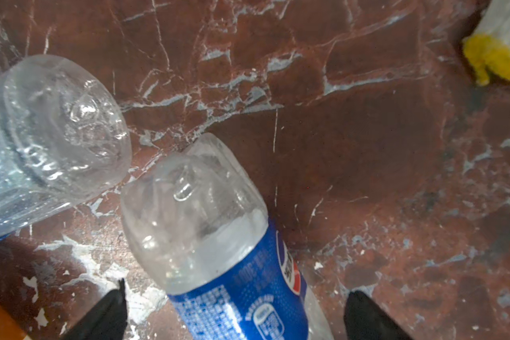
**Question:** Starting from the current fingertip position, how should the arm move in the gripper frame to reach the blue label @ (x=243, y=315)?
**Answer:** Approximately 0.5 centimeters right, 1.2 centimeters down and 0.4 centimeters forward.

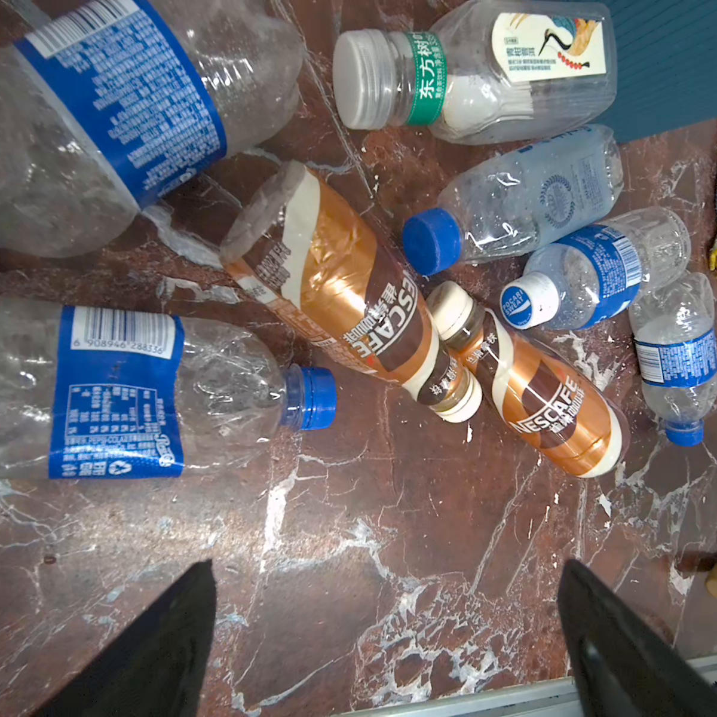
**Question:** Starting from the current fingertip position, how should the arm move in the gripper frame to reach the blue-labelled bottle @ (x=63, y=125)?
**Answer:** Approximately 9.8 centimeters left, 9.2 centimeters up and 8.1 centimeters forward.

